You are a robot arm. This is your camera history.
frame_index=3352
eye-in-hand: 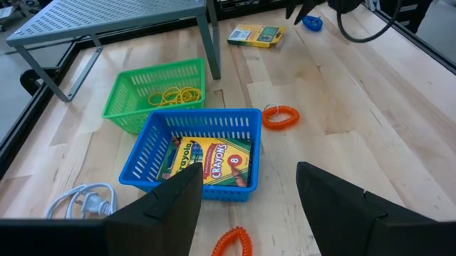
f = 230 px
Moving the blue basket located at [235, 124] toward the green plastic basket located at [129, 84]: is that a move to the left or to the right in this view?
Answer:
left
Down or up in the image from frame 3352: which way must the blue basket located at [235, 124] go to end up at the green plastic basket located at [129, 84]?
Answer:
up
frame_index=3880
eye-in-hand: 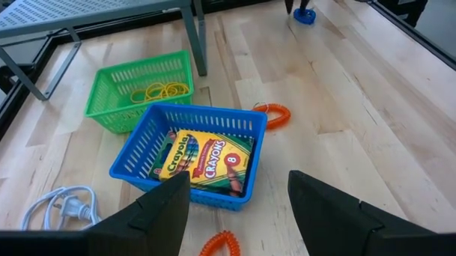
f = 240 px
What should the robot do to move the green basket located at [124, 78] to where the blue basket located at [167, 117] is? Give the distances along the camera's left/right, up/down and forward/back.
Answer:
9.0 cm to the right, 7.1 cm down and 8.1 cm back
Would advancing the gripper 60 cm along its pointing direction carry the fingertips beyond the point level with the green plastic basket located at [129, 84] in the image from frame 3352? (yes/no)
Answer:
yes
